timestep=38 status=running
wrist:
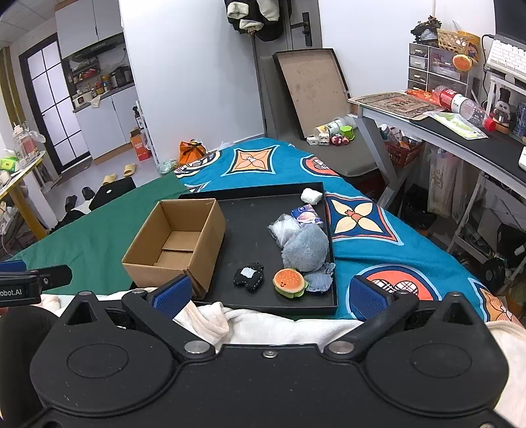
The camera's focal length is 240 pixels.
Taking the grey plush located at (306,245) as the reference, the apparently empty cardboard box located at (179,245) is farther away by 0.121 metres.
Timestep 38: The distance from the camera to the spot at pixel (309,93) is 0.993 metres.
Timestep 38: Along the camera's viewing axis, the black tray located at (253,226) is 0.577 metres out.
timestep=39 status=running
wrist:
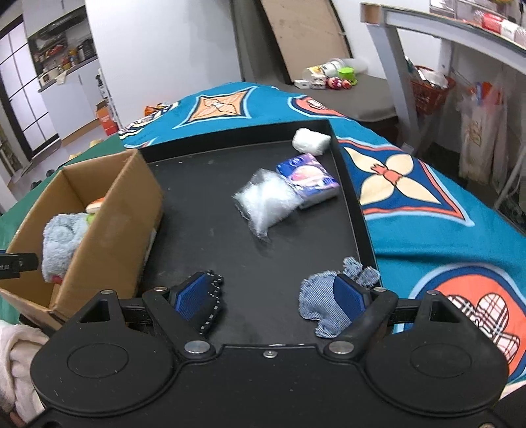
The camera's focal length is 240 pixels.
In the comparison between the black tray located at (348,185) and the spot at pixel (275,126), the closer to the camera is the black tray located at (348,185).
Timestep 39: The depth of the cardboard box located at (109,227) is 0.181 metres.
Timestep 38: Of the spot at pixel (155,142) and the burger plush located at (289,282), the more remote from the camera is the spot at pixel (155,142).
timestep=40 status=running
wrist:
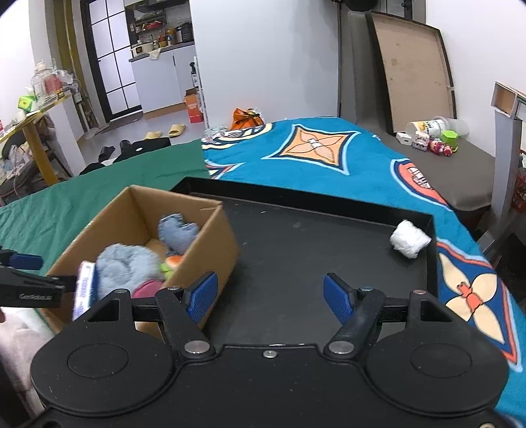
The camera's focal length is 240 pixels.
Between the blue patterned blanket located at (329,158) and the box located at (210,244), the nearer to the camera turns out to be the box.
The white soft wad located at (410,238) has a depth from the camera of 0.262 metres.
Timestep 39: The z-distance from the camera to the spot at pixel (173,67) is 1.298 metres.
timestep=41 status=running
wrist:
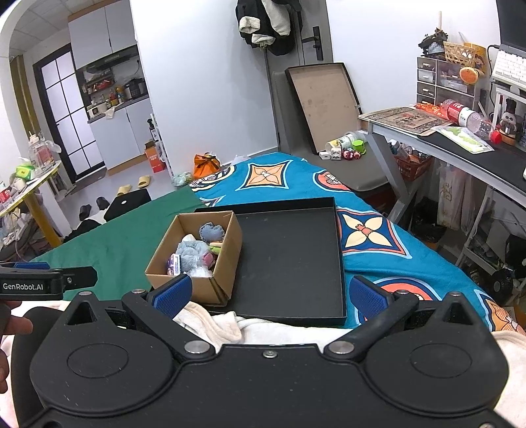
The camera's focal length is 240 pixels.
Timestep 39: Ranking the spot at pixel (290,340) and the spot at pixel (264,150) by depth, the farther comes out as the spot at pixel (264,150).
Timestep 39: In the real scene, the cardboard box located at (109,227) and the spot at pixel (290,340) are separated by 0.183 metres, point to point.
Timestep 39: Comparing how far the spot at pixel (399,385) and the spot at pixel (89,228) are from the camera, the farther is the spot at pixel (89,228).
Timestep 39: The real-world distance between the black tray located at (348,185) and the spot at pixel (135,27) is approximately 1.622 metres.
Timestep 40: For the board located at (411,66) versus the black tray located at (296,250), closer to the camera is the black tray.
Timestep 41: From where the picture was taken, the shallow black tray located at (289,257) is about 0.544 metres away.
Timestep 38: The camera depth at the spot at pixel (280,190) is 0.644 metres.
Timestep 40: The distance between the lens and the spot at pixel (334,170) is 0.448 metres.
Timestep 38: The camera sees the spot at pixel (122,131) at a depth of 2.341 metres.
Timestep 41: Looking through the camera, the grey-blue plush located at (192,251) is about 0.501 metres away.
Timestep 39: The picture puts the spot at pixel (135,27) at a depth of 0.987 metres.
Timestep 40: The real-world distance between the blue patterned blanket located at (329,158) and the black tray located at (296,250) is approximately 0.251 metres.
